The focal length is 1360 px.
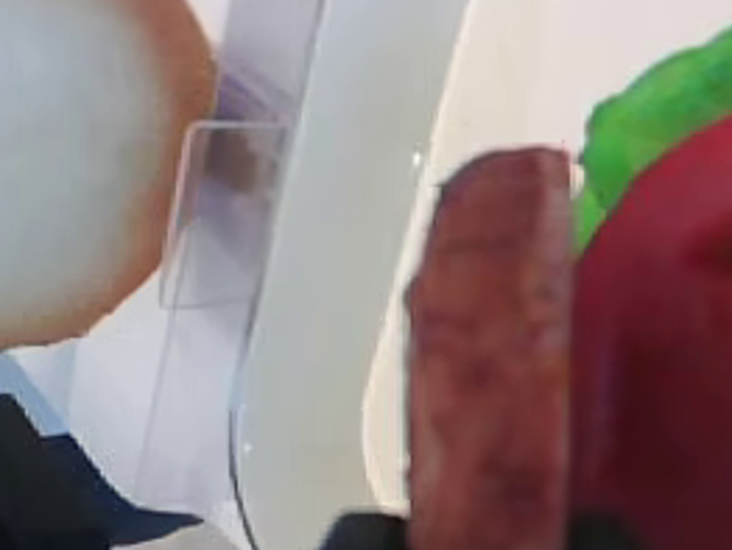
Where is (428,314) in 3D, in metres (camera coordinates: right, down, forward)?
(0.005, 0.003, 0.111)

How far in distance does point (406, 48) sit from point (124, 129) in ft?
0.24

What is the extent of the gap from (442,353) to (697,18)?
0.11m

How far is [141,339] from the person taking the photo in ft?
1.20

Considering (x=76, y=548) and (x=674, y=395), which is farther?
(x=76, y=548)

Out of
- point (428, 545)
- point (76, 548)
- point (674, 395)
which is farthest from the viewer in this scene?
point (76, 548)

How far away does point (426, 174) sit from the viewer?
0.840ft

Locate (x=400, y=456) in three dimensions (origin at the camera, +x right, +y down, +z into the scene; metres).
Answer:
(0.007, 0.036, 0.269)

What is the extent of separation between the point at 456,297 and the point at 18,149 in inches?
7.38

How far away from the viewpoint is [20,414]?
0.47 metres

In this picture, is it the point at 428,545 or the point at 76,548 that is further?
the point at 76,548

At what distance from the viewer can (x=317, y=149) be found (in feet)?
0.81

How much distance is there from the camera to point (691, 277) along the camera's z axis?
0.17 m

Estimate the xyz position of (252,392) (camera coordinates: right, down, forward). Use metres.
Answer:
(-0.022, 0.023, 0.267)

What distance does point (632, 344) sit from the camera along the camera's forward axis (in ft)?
0.57

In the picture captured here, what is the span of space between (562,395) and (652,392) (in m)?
0.07

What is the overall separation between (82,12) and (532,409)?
19.3 cm

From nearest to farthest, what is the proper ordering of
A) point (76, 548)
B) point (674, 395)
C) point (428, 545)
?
point (428, 545) → point (674, 395) → point (76, 548)

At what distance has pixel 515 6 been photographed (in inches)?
9.20

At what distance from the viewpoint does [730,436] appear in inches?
6.34

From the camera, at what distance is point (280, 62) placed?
0.869 ft

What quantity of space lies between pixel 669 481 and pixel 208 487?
0.473ft
